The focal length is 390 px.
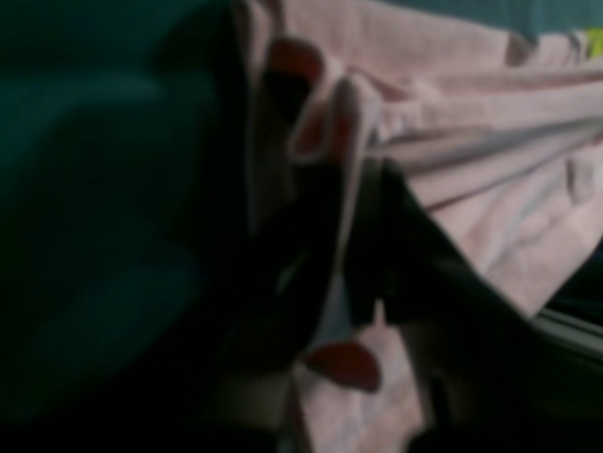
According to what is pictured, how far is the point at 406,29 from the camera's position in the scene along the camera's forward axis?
137 mm

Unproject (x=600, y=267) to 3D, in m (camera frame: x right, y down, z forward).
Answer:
(0.758, 0.107, 0.890)

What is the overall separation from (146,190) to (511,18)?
195 mm

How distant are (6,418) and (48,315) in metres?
0.024

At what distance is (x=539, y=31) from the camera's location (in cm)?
20.7

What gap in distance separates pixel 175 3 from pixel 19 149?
0.048 meters

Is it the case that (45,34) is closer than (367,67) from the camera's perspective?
Yes

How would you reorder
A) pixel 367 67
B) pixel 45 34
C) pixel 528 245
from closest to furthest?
pixel 45 34 → pixel 367 67 → pixel 528 245

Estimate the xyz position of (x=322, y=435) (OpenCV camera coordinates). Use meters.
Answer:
(0.008, 0.072, 0.136)

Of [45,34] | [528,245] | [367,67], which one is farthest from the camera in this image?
[528,245]

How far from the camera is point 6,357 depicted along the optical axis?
9.6cm

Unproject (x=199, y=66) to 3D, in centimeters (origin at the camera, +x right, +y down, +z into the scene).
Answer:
(-2.6, -4.2, 10.6)

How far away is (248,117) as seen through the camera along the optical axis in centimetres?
11.4

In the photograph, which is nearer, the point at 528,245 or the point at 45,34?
the point at 45,34

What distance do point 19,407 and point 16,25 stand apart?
0.083 metres

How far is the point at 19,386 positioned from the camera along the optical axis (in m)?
0.099

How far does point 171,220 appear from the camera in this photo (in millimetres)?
111

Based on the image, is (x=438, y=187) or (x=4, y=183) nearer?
(x=4, y=183)

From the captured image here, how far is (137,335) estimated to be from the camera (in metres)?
0.113

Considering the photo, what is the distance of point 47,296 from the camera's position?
99mm

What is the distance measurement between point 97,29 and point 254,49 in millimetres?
36

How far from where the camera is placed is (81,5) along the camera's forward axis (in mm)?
90
